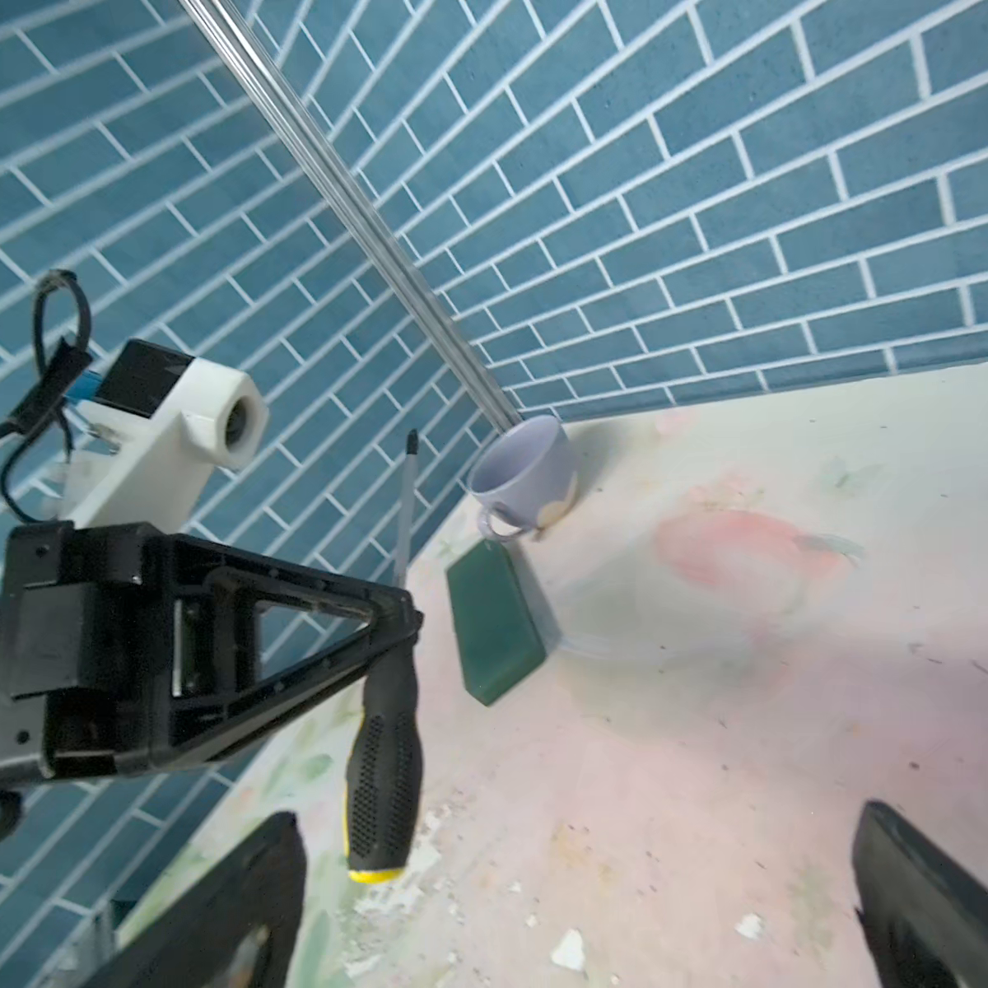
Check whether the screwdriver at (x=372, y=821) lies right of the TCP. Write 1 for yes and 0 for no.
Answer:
0
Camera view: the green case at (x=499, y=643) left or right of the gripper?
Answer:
left
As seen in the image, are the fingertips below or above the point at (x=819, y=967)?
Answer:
above
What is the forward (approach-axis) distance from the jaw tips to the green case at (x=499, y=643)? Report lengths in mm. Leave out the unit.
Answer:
319
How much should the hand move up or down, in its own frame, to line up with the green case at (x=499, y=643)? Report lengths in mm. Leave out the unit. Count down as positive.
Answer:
225
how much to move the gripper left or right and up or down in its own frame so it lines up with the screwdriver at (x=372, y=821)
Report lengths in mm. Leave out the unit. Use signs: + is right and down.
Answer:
[-58, 66]
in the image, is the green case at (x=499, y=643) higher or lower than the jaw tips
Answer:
higher
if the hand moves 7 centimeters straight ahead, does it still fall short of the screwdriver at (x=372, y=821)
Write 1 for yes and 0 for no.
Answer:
0
